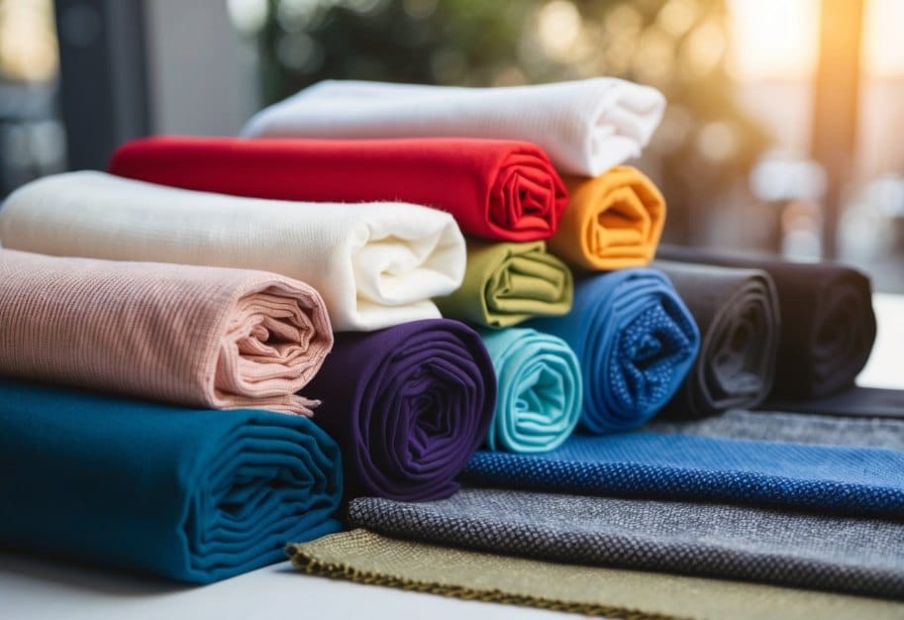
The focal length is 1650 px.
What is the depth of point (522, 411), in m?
1.132
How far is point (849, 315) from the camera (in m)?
1.309
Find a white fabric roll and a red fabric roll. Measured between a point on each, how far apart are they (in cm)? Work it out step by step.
White fabric roll: at (479, 113), depth: about 116.2 cm
Red fabric roll: at (367, 176), depth: about 111.6 cm
Difference across the image: about 9.1 cm
Depth difference = 116.2 - 111.6 = 4.6 cm
Distance = sqrt(difference across the image^2 + depth difference^2) = sqrt(9.1^2 + 4.6^2) = 10.2 cm
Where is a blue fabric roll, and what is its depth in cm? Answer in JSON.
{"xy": [626, 346], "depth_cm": 116.9}
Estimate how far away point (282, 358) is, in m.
0.977
